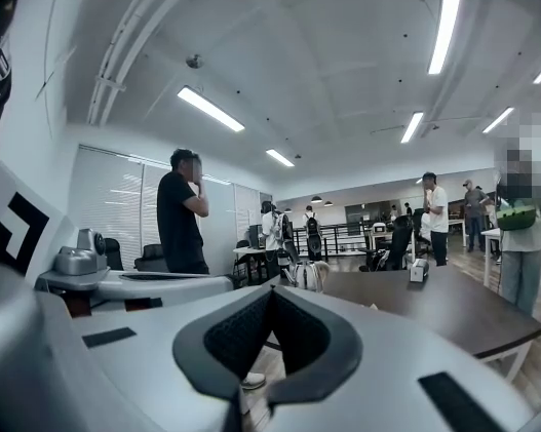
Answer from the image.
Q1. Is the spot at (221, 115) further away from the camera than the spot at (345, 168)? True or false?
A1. false

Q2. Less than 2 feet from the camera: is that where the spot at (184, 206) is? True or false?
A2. false

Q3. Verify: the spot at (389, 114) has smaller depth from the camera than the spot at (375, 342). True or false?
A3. false

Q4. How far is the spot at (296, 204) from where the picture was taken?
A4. 18.7 feet

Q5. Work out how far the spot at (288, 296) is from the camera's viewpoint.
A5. 0.3 feet

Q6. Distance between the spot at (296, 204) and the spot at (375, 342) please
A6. 18.9 feet

